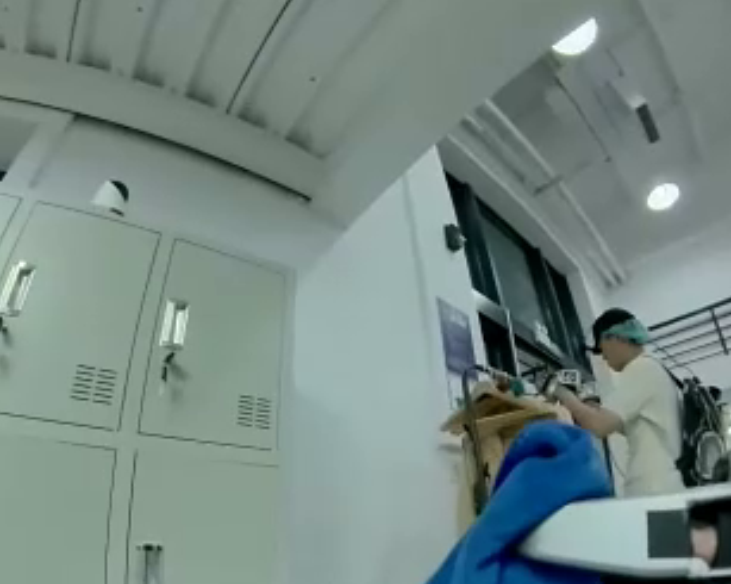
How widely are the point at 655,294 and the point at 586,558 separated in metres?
7.221

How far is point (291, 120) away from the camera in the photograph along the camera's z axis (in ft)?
5.540

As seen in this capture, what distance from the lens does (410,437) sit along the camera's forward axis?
4.844 ft

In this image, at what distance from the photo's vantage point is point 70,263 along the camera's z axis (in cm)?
56.0

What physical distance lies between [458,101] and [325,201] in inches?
28.44

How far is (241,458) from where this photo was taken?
569 mm

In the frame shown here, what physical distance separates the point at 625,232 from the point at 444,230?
4768 mm

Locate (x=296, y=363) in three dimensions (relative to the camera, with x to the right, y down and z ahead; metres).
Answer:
(-0.255, 0.257, 1.299)

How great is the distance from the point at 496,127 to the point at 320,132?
315.4cm

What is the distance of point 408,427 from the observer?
149.3cm

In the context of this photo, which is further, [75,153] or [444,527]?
[444,527]

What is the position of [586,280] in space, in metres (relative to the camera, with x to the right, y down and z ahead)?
(3.656, -0.372, 5.751)

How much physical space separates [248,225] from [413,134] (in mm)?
760

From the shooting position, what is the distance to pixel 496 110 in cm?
395.2

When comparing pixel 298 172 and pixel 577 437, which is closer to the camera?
pixel 577 437

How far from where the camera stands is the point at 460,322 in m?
2.193

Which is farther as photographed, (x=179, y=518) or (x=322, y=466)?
(x=322, y=466)

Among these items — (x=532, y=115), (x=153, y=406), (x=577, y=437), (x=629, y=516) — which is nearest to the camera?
(x=629, y=516)

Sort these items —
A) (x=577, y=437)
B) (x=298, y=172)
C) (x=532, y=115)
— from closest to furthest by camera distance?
(x=577, y=437) → (x=298, y=172) → (x=532, y=115)

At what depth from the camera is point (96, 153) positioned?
1.236 m

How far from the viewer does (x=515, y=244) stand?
16.641 ft

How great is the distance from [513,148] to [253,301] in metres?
4.510

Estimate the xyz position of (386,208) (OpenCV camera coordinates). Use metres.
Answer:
(0.131, -0.509, 2.283)
